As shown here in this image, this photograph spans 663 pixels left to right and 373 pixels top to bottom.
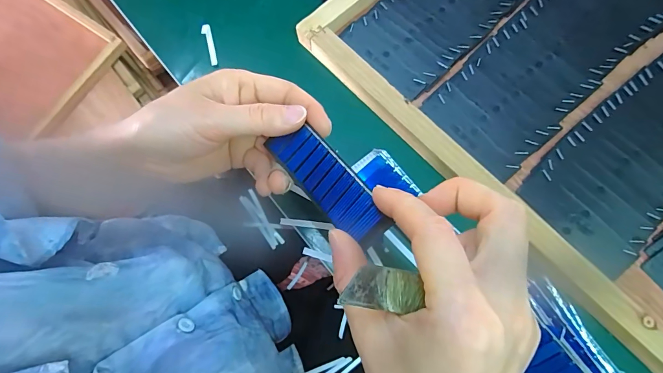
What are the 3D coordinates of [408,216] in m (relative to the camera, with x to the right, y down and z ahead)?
(0.034, 0.013, 0.162)

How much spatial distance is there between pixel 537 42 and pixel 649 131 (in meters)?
0.117

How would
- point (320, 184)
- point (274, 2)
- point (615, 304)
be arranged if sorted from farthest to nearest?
point (274, 2) → point (615, 304) → point (320, 184)

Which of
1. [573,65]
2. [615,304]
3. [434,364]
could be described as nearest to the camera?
[434,364]

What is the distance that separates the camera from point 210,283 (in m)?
0.332

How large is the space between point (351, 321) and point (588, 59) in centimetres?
31.3

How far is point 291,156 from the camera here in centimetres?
22.4

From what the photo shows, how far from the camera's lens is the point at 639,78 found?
31.5 cm

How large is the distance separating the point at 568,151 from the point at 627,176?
4.7 centimetres

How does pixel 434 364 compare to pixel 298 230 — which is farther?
pixel 298 230

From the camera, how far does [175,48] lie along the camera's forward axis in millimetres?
355

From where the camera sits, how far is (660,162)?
0.961 ft

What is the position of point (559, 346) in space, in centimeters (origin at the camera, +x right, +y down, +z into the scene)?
(15.6, 11.0, 25.2)

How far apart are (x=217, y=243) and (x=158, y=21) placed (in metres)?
0.237

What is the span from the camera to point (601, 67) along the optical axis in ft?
1.043

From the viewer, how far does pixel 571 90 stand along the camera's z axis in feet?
1.031

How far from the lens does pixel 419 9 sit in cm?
34.5

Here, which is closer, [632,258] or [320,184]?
[320,184]

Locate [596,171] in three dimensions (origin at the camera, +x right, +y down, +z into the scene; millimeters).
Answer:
(213, -12, 294)

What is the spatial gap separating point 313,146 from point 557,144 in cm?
21.4

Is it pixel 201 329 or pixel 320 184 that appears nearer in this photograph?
pixel 320 184

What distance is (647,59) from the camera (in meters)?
0.324

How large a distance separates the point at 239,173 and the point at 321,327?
221 millimetres
